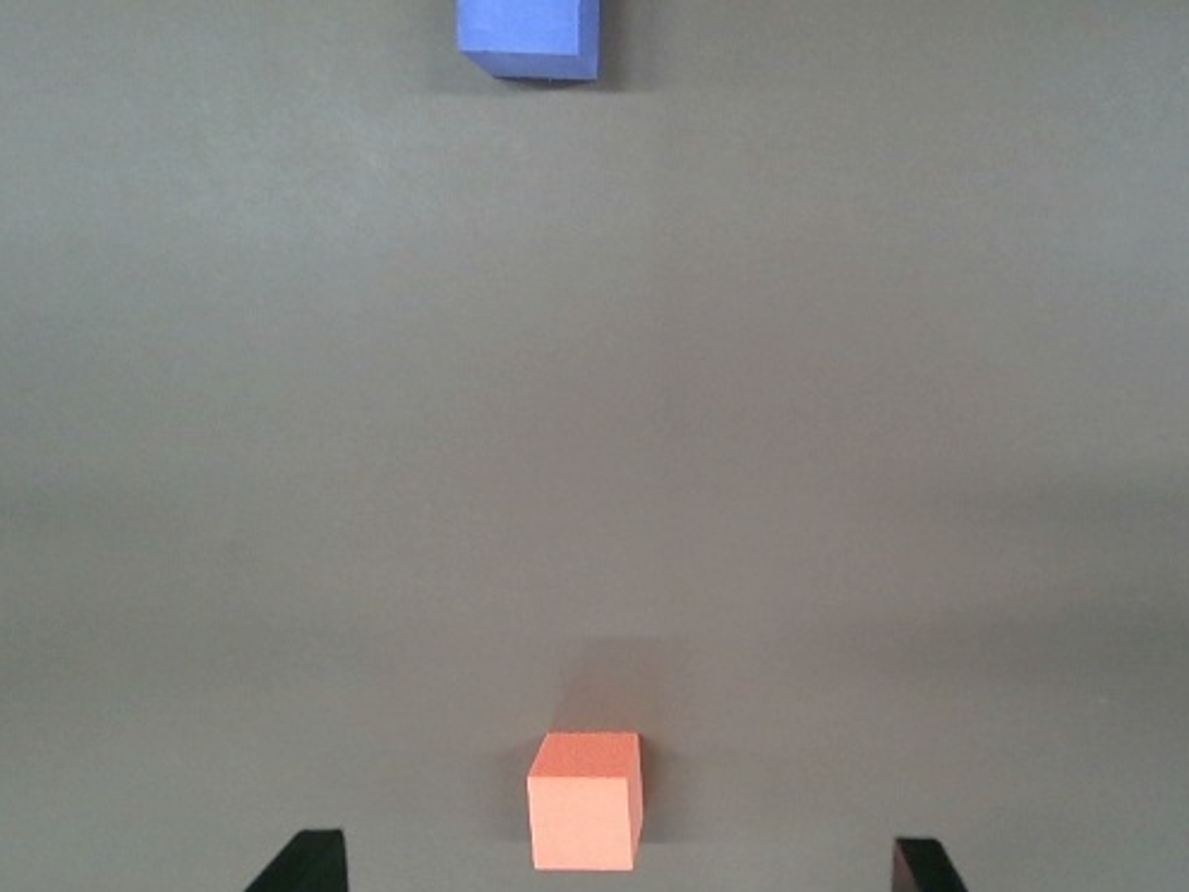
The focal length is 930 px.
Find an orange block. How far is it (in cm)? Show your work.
Pixel: (586, 799)
Opposite edges: (584, 732), (584, 871)
Size in pixels = 871 − 732 = 139 px
Real size ≈ 8.4 cm
Depth = focal length × real size ÷ size in pixels = 930 × 8.4 ÷ 139 = 56.2 cm
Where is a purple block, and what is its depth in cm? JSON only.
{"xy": [528, 5], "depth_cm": 44.1}
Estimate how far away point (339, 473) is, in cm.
56.6
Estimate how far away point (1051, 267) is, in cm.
51.4
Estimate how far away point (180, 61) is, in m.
0.510
